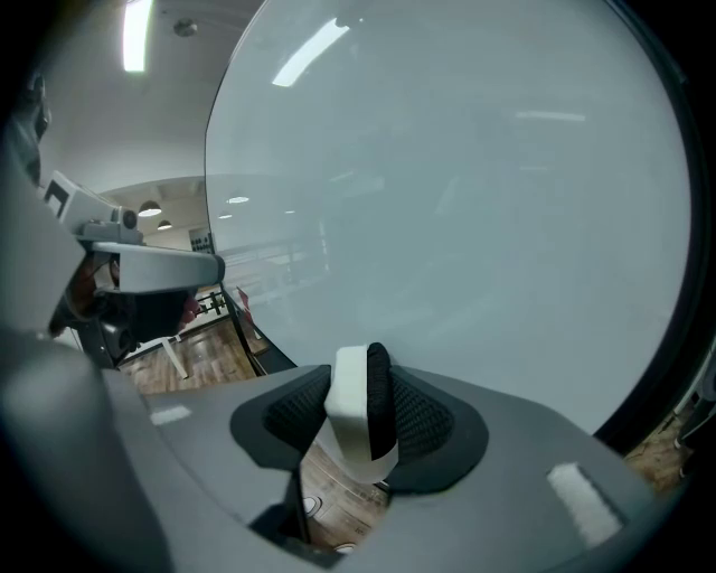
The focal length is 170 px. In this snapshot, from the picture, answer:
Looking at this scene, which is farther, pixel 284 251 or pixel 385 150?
pixel 284 251

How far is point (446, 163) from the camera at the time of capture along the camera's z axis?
67 mm

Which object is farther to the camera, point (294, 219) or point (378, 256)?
point (294, 219)

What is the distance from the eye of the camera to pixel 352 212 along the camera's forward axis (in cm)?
11.4

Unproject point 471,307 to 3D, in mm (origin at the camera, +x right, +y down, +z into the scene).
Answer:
(58, 13, 79)

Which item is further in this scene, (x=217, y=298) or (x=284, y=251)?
(x=217, y=298)

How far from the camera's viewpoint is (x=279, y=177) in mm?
164

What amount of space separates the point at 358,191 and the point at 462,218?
0.226 feet

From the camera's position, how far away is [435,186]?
0.075 m

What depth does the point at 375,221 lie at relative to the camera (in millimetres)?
104

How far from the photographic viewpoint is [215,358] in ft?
4.933

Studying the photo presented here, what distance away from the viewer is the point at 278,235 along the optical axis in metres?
0.192

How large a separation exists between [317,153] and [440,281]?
0.459ft

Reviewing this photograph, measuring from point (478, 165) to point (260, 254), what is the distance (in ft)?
0.952

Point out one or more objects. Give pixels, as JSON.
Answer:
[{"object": "eraser", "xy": [361, 404]}]

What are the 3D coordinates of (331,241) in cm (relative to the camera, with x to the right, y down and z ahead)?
(-2.4, -3.4, 13.4)

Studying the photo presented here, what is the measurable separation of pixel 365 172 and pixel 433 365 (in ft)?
0.448

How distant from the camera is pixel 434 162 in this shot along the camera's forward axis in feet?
0.233
